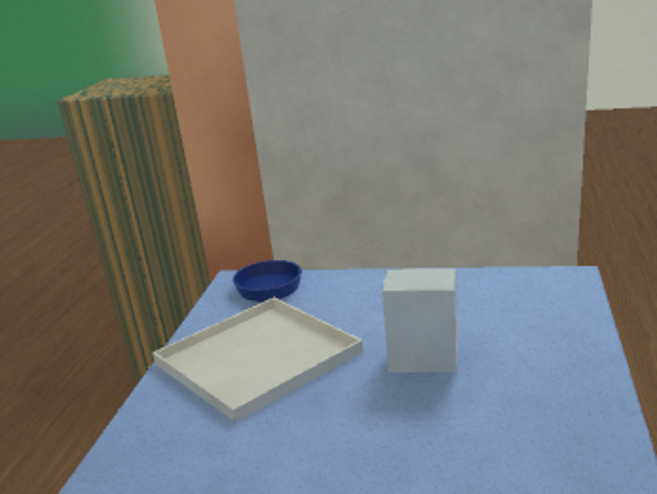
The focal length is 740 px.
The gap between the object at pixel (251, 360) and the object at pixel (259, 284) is 17 millimeters.
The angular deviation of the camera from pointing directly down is 67°.
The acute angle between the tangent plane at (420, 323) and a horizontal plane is 90°.
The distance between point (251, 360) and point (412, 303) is 199 millimeters.
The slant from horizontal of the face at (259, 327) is 1°.
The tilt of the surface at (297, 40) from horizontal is 90°.
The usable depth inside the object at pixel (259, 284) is 16 millimeters.
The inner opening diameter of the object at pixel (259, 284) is 84 millimeters.
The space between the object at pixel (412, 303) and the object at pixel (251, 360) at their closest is 32 millimeters.
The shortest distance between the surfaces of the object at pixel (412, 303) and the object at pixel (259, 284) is 189 millimeters.
